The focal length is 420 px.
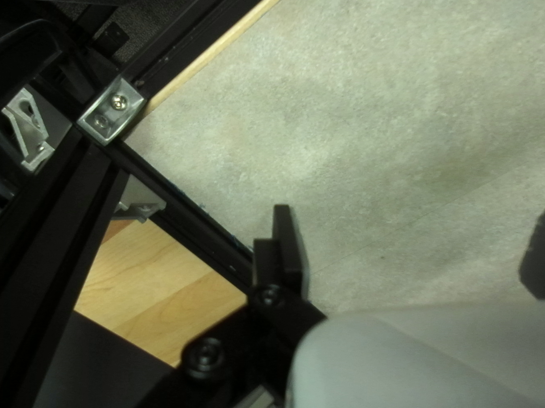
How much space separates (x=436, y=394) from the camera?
0.067 m

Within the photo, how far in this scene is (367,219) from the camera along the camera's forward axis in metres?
0.292

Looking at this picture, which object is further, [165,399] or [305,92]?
[305,92]

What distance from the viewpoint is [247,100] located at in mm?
233

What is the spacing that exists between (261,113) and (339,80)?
0.045 meters

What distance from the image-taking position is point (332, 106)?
0.785 ft

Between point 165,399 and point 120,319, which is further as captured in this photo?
point 120,319

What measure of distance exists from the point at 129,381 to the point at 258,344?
1.814 ft

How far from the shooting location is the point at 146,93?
22.7cm

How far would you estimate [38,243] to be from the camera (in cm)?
16.0

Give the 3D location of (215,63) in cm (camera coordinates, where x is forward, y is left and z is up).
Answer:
(21.9, 3.0, 7.3)

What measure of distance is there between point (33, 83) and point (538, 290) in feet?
0.770

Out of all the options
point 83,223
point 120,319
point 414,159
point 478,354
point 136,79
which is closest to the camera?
point 478,354

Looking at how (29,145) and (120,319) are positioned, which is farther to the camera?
(120,319)

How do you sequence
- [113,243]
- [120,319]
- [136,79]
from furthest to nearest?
1. [120,319]
2. [113,243]
3. [136,79]

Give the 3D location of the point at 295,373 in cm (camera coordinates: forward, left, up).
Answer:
(7.6, -0.4, -3.0)

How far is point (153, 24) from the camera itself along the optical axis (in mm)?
1054

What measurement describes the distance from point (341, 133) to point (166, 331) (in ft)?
0.750

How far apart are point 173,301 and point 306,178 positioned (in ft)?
0.507

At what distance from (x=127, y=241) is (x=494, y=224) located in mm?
254

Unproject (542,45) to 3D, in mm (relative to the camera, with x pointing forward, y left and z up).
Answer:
(226, -135, 80)

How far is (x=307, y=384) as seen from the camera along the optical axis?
0.234 ft

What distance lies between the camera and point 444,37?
22.0cm
